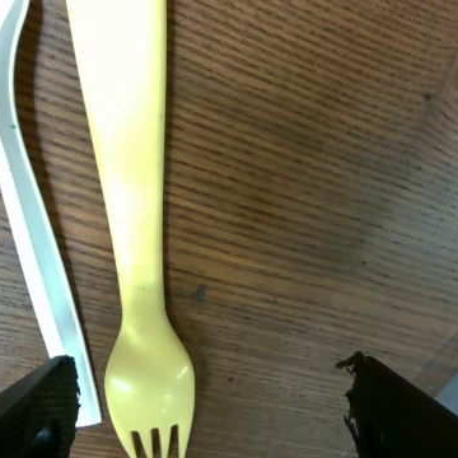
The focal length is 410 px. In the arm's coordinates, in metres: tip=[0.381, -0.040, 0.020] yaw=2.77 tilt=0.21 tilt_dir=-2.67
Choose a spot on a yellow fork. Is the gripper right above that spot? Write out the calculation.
Yellow fork: pixel (117, 26)
Where the gripper would land: (200, 306)
Error right in the image ≈ -0.019 m
Error up in the image ≈ 0.077 m
Image right, in the arm's axes = (cos(yaw), sin(yaw)) = (cos(2.77), sin(2.77)) = (-0.932, 0.363)
Image up, in the arm's axes = (-sin(yaw), cos(yaw)) = (-0.363, -0.932)
Move = error right · image right + error up · image up = -0.019 · (-0.932, 0.363) + 0.077 · (-0.363, -0.932) = (-0.010, -0.079) m
Goal = tip + move = (0.381, -0.040) + (-0.010, -0.079) = (0.371, -0.119) m
Length of the move = √((-0.010)² + (-0.079)²) = 0.080 m
Lined up (within 0.02 m)? 0.080 ≥ 0.02, so no
